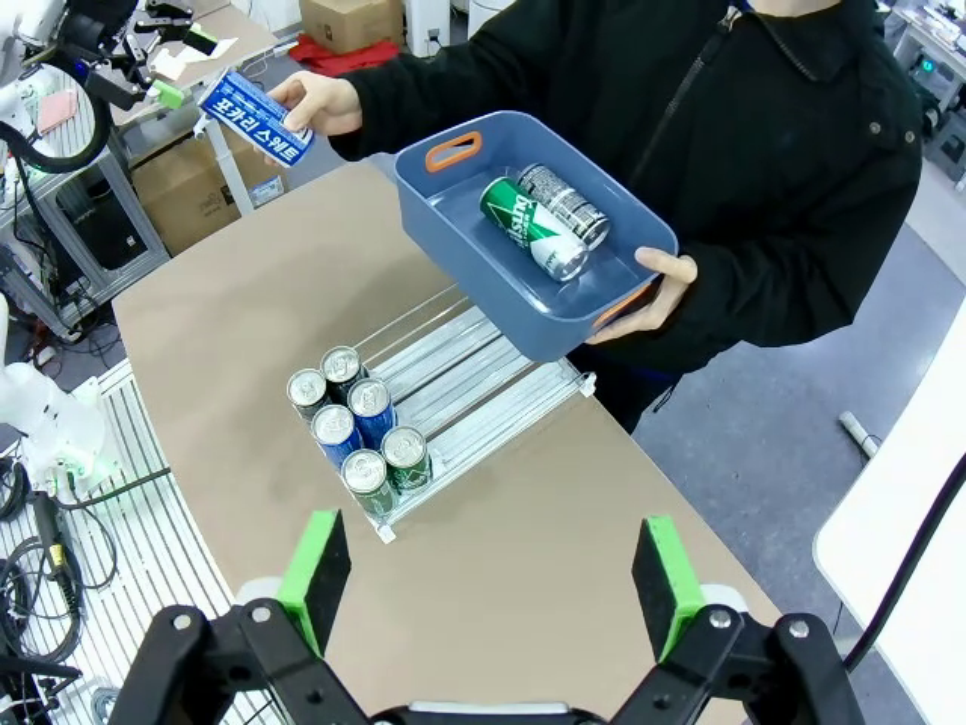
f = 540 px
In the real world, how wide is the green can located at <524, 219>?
5.0 centimeters.
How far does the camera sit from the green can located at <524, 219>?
57.0 centimeters.
